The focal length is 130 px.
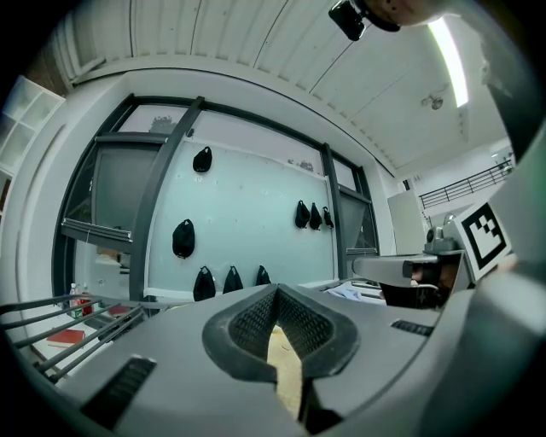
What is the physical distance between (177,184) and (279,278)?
42.44 inches

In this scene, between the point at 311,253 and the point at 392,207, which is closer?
the point at 311,253

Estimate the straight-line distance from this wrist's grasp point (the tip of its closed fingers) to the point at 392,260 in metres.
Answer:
0.129

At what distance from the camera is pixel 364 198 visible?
5.643 ft

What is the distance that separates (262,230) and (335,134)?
5.313 feet

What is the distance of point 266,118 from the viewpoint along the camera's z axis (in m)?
1.318

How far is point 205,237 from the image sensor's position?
830mm

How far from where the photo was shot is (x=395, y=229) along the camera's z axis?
1.420 m

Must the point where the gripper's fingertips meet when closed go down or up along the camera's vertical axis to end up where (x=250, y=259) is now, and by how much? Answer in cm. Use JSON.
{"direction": "down", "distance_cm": 24.1}

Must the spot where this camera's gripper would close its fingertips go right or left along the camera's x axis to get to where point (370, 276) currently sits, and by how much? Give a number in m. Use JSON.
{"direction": "right", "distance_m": 0.109}

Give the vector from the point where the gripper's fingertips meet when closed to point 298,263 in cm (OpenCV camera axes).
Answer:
(19.2, 32.3, 97.9)

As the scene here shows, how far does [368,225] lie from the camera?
174.2 cm

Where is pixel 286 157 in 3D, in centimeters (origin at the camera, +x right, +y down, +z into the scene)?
(12.3, -71.3, 137.3)

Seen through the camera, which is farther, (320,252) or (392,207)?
(392,207)

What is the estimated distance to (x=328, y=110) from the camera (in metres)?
1.336

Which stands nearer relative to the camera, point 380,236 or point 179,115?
point 179,115

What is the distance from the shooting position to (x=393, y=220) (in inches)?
57.47

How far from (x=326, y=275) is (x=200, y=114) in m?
2.147

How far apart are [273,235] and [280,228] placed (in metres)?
0.095

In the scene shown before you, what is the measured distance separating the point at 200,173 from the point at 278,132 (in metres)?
1.100

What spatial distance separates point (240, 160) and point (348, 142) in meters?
1.573

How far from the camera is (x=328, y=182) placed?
1.505 metres

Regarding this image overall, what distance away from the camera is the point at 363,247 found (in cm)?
156.8

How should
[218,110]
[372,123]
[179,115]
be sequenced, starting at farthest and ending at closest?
[372,123] > [218,110] > [179,115]

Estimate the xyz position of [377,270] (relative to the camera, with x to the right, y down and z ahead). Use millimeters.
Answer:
(122, 61, 125)

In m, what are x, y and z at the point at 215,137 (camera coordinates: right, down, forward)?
(-0.578, -0.799, 1.060)

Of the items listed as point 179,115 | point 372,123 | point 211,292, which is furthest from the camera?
point 372,123
